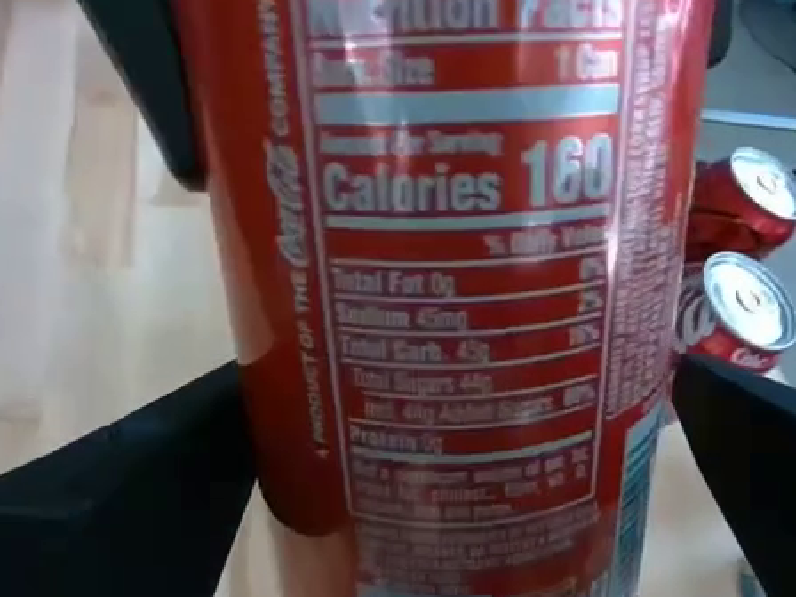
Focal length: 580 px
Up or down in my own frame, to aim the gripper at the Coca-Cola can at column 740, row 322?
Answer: down
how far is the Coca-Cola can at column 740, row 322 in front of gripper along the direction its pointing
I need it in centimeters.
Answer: 14.9
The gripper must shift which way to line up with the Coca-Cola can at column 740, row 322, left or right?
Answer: right
